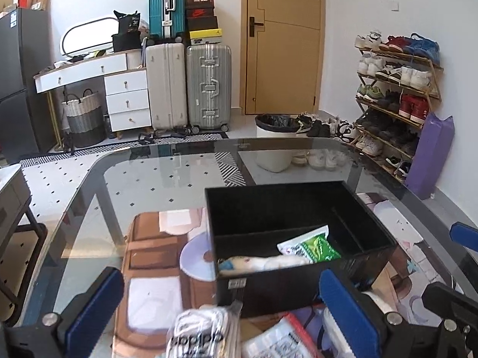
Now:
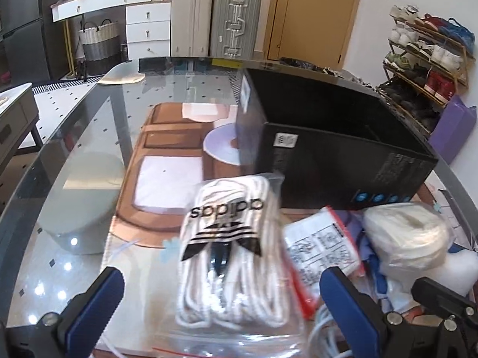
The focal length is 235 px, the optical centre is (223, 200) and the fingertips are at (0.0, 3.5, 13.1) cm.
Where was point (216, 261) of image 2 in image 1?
out of view
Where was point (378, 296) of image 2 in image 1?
out of view
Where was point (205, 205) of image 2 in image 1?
[181, 335]
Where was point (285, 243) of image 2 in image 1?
[246, 357]
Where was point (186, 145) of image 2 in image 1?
[165, 263]
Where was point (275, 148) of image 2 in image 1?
[230, 289]
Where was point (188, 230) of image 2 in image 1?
[171, 354]
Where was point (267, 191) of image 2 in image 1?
[226, 323]
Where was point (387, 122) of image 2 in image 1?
[351, 206]
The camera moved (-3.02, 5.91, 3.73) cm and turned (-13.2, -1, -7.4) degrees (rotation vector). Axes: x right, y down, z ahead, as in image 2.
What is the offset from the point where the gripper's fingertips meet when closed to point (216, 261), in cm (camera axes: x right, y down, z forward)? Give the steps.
Same point in image 1: out of view, so can't triangulate
Estimated depth ≈ 11.6 cm
Right of the camera = (x - centre x) * depth / focal length = (216 - 223) * 11.6 / 235 = -0.3 cm
Down from the camera = (y - centre y) * depth / focal length = (261 - 200) * 11.6 / 235 = 3.0 cm
From the fingertips = (right, down, depth) - fingertips = (-0.3, 3.0, 11.6) - (0.0, 3.5, 13.1) = (-0.3, -0.5, -1.5) cm
Is that point where the fingertips would close? yes
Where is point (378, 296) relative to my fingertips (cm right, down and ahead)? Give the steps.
Same point in image 1: out of view, so can't triangulate
Estimated depth ≈ 13.7 cm
Right of the camera ≈ 11.7 cm
Down from the camera ≈ 7.2 cm
From the fingertips = (right, down, depth) - fingertips = (11.7, 7.2, 13.7) - (0.0, 3.5, 13.1) = (11.7, 3.7, 0.6) cm
Is that point where the fingertips would close? no
